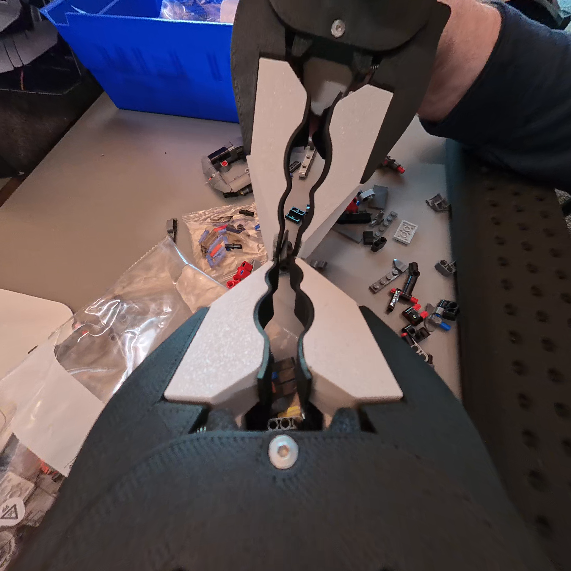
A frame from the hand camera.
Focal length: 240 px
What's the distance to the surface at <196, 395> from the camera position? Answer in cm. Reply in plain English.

Its depth is about 6.3 centimetres.

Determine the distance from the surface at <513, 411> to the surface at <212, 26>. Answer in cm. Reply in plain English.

Approximately 40.8 centimetres.

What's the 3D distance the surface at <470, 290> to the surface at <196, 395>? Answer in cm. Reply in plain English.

~22.6 centimetres

